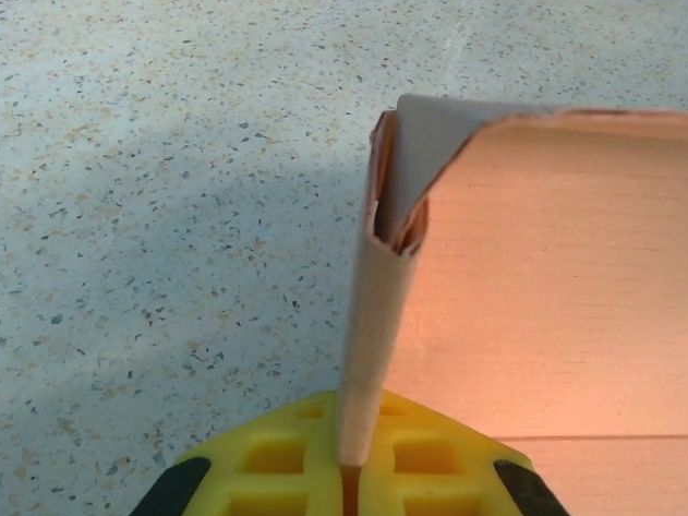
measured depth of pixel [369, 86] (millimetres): 224
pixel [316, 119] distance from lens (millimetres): 205
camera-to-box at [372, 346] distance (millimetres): 50
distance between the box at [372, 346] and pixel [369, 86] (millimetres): 201
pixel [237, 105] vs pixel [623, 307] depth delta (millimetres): 87
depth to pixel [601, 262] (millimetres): 109
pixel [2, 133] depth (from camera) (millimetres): 172
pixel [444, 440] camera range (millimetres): 69
